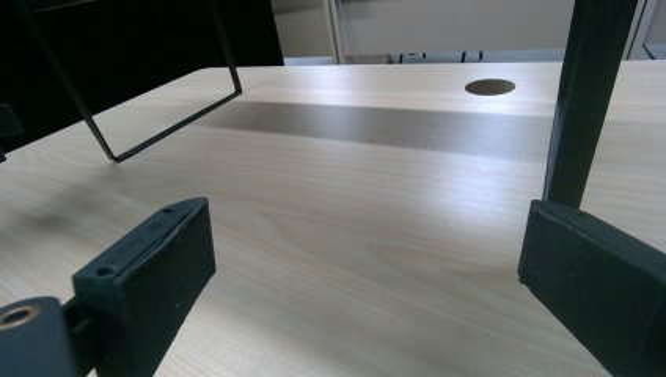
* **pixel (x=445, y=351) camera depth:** 0.130 meters
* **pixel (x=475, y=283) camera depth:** 0.151 meters
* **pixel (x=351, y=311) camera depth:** 0.149 meters
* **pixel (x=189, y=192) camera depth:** 0.245 meters
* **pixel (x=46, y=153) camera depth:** 0.348 meters
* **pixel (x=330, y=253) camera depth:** 0.178 meters
